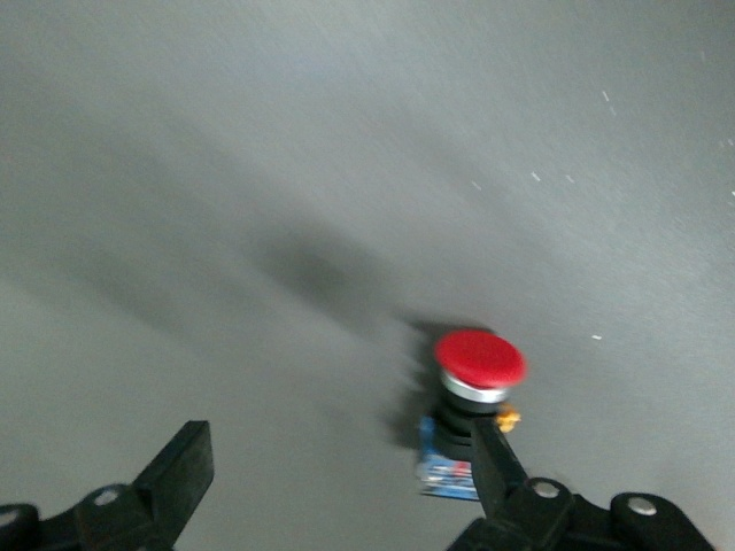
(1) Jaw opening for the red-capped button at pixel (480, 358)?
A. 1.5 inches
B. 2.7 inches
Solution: A
